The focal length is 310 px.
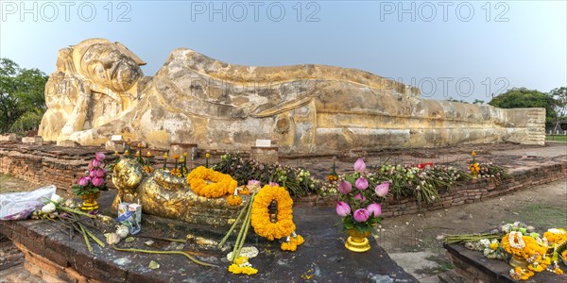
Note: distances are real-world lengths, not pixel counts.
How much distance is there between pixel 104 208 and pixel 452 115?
1019 cm

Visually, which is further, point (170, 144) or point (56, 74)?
point (56, 74)

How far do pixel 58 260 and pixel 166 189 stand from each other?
3.18 ft

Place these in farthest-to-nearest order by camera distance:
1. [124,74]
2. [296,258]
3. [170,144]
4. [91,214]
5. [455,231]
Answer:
[124,74], [170,144], [455,231], [91,214], [296,258]

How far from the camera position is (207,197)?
8.21 ft

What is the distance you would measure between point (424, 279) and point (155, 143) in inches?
245

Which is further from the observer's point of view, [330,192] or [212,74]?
[212,74]

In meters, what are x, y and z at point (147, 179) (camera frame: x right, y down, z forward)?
(-1.20, 0.34, 2.73)

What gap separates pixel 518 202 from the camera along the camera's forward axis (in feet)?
18.7

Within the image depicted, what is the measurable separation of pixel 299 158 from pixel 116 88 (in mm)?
6240

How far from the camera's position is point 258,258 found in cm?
215

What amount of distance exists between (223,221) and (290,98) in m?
5.04

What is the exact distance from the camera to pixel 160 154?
684 cm

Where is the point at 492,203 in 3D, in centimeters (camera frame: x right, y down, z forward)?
(378, 112, 555)

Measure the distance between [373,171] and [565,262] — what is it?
3258 mm

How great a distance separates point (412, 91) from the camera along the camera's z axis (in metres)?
9.45

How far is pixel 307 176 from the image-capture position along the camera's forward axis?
449cm

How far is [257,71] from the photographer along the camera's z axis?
7562 millimetres

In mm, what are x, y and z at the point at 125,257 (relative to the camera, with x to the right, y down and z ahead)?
(-1111, 812, 2158)

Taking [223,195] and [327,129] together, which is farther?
[327,129]

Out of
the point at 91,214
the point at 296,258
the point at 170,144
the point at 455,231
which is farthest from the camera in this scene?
the point at 170,144

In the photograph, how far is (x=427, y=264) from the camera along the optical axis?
3.18 meters

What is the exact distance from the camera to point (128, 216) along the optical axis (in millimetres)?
2531
